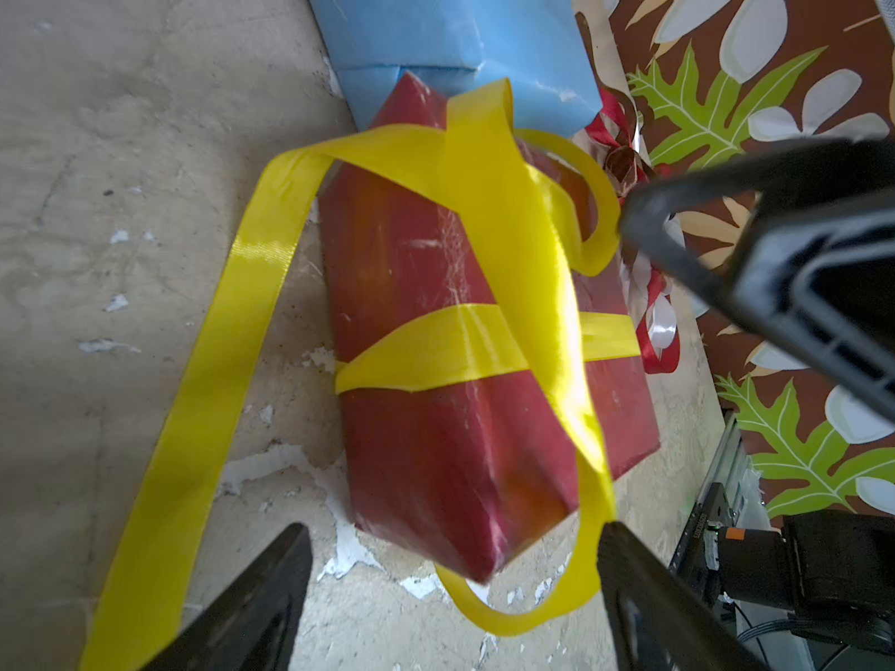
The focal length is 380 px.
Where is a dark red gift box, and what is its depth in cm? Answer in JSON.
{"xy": [461, 455], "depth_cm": 10.0}
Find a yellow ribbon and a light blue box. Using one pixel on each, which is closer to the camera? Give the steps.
Yellow ribbon: at (152, 555), depth ~ 10.7 cm
Light blue box: at (465, 43), depth ~ 14.0 cm
Depths: 10.7 < 14.0
Closer: yellow ribbon
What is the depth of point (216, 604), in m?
0.068
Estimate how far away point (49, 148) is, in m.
0.110
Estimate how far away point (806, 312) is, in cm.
8.0
